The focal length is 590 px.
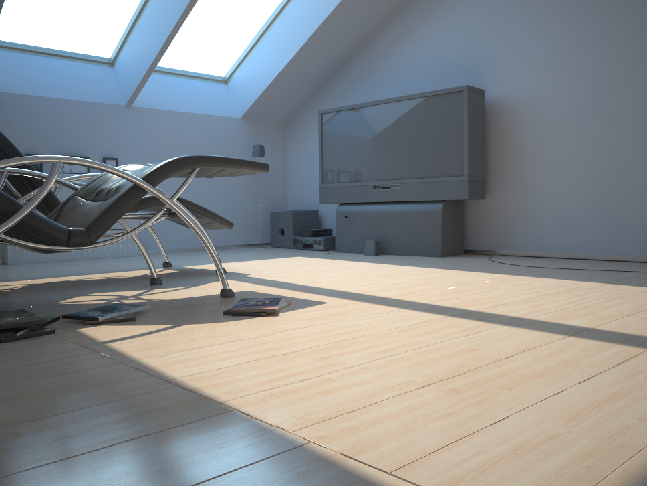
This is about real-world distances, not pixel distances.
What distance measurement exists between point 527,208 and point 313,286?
2.51 metres

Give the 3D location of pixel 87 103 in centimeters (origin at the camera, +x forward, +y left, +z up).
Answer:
(563, 226, 133)

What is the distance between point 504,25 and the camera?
16.7 ft

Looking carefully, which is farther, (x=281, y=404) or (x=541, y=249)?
(x=541, y=249)

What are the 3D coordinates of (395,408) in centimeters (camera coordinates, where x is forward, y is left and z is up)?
(129, -16, -36)

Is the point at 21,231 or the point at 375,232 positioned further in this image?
the point at 375,232

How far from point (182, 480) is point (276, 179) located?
639cm

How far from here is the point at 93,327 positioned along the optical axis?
7.35ft

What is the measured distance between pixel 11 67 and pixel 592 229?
17.0ft

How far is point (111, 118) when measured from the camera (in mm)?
5803

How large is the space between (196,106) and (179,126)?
0.36m

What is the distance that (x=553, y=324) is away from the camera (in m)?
2.17

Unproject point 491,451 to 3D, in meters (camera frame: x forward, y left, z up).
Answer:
(1.05, -0.30, -0.37)

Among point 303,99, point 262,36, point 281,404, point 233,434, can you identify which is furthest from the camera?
point 303,99

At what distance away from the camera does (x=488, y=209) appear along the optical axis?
5.31m

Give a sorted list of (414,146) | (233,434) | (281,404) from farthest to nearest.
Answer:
(414,146), (281,404), (233,434)

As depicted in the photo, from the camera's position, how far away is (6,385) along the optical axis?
1494mm

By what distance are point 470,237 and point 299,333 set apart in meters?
3.70

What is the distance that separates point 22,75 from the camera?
534 cm

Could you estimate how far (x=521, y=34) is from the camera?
197 inches

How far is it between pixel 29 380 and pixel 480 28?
16.0 feet

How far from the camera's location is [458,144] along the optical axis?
16.5 feet

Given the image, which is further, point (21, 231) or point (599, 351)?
point (21, 231)
